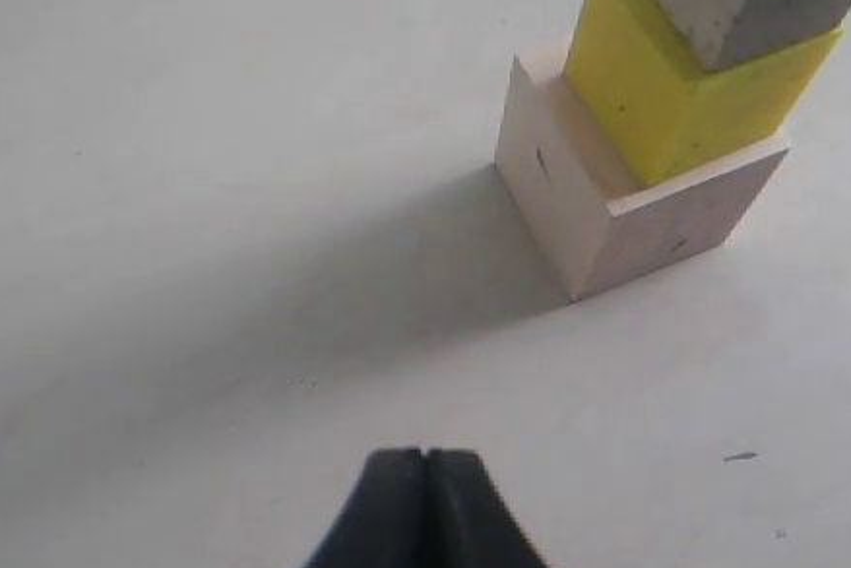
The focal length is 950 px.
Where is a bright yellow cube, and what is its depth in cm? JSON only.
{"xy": [669, 115], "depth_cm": 31.6}
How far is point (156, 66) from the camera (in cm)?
46.5
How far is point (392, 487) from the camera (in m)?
0.10
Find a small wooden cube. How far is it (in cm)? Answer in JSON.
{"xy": [605, 231], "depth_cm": 35.9}
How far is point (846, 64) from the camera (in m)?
0.48
